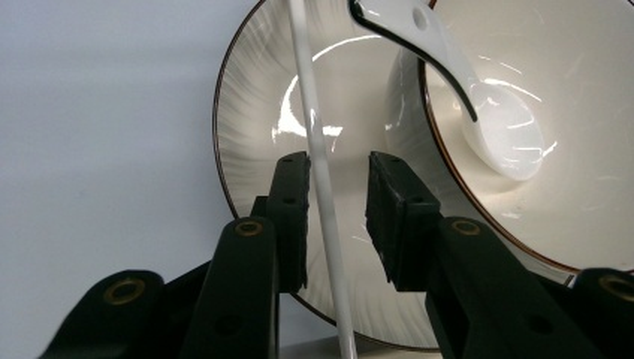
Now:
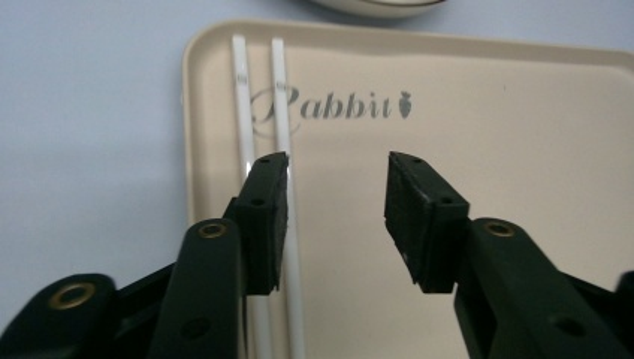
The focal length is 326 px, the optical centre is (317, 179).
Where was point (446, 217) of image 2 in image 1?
on the gripper
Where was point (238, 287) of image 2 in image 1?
on the gripper
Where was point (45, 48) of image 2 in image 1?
out of view
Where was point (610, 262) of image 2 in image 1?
out of view
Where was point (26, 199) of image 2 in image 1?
out of view
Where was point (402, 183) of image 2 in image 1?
on the gripper
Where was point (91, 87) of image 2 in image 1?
out of view
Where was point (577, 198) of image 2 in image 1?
out of view
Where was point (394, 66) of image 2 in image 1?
out of view
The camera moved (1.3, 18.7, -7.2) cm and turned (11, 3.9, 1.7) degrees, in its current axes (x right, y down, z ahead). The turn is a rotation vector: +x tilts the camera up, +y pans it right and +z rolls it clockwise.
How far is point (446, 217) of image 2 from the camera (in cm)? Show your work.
Match in image 1: it moves with the camera, so can't triangulate
Estimated depth ≈ 7.8 cm
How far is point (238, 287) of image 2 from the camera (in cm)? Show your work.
Match in image 1: it moves with the camera, so can't triangulate
Estimated depth ≈ 5.9 cm
